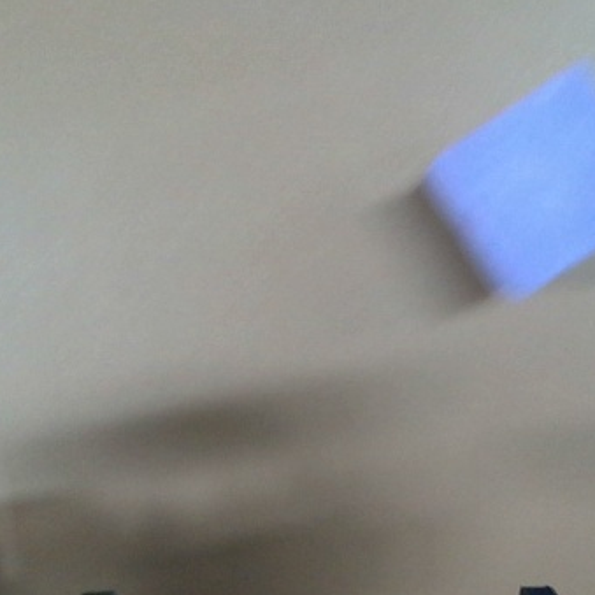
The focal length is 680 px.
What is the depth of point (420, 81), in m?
0.284
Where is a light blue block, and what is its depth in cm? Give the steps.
Location: (551, 179)
Endpoints: (499, 114), (588, 255)
Size in pixels = sqrt((588 - 499)**2 + (255 - 114)**2) = 167 px
Physical size ~ 5.7 cm
Depth = focal length * physical size / size in pixels = 680 * 5.7 / 167 = 23.2 cm
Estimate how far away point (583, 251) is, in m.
0.232
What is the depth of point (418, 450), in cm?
30.5
